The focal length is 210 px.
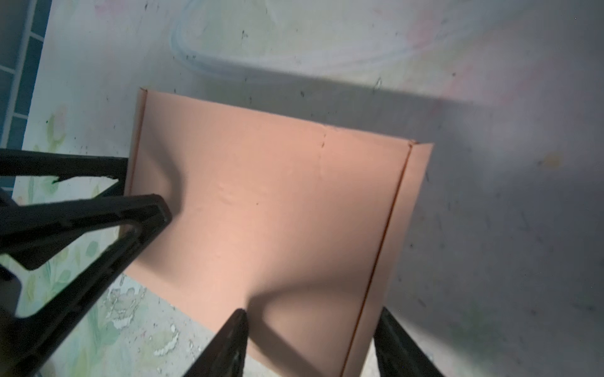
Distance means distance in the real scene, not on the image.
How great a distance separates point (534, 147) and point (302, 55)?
0.134 m

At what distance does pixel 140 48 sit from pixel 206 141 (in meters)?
0.201

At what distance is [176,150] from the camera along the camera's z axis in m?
0.113

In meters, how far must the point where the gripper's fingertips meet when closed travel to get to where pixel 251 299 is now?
0.026

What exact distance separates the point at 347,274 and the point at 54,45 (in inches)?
18.93

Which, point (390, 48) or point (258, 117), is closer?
point (258, 117)

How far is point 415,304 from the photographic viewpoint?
0.365 feet

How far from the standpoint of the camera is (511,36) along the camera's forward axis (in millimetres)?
101

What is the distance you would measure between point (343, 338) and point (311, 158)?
0.067m

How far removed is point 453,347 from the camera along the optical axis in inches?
4.10

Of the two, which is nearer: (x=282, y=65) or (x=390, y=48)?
(x=390, y=48)

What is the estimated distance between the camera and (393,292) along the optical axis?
0.116m

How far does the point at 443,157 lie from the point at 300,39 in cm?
11.6

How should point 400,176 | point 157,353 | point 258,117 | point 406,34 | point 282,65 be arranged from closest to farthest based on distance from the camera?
point 400,176 → point 258,117 → point 406,34 → point 282,65 → point 157,353

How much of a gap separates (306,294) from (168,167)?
96mm

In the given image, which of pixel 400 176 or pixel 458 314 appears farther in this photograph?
pixel 458 314

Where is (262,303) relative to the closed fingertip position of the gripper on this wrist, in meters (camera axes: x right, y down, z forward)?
(-0.019, -0.006, 0.001)

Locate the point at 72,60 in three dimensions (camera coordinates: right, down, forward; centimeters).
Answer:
(-30.1, -16.5, 27.4)

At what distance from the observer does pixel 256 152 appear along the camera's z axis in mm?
96

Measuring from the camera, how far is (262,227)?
9.5cm

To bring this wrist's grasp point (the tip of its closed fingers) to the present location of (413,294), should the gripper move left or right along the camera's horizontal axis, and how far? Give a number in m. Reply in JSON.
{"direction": "right", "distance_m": 0.057}

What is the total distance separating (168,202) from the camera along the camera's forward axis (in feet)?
0.380

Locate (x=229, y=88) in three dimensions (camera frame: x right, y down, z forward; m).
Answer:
(-0.062, -0.080, 0.168)

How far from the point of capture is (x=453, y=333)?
104 millimetres

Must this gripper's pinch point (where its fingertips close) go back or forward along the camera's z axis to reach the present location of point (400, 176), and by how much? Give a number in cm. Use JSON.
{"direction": "back", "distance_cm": 2.0}

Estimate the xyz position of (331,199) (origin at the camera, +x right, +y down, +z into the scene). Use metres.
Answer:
(0.010, 0.001, 0.084)

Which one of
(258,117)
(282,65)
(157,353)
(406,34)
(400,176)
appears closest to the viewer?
(400,176)
